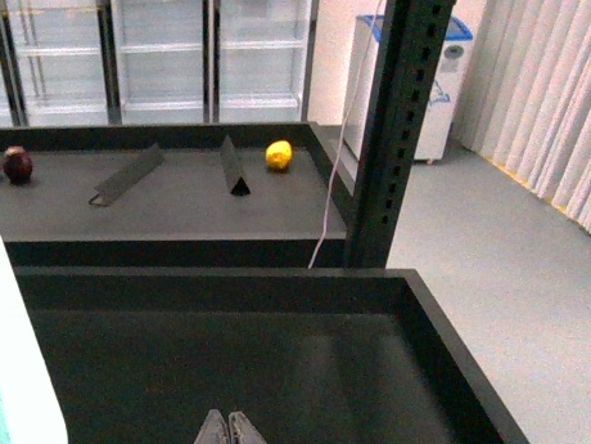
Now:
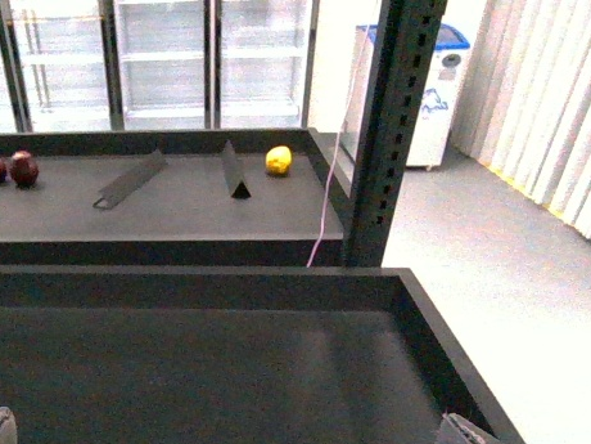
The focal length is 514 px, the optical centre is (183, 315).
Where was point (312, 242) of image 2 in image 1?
[315, 242]
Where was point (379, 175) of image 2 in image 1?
[385, 173]
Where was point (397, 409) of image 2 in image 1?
[403, 418]
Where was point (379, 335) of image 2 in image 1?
[383, 338]
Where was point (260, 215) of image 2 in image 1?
[260, 213]
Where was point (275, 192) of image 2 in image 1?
[275, 188]
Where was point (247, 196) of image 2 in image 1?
[246, 193]
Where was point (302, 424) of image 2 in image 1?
[305, 433]
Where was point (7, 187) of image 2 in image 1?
[0, 183]
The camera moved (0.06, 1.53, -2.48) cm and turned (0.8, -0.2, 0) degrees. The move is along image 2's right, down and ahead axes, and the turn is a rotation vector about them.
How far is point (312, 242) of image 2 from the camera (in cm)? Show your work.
Match in image 1: (315, 242)
Lens distortion: small
Without the rotation = (315, 242) rotated by (-0.8, 0.2, 0) degrees = (317, 249)
Parallax in y = 249 - 242 = 7 px, too small to triangulate
Depth by eye ≈ 89.5 cm
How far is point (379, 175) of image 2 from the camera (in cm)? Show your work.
Match in image 1: (385, 173)
Lens distortion: small
Without the rotation = (385, 173) rotated by (-0.8, 0.2, 0) degrees = (386, 181)
Parallax in x = 386 - 379 = 7 px, too small to triangulate
Depth by eye ≈ 74.7 cm
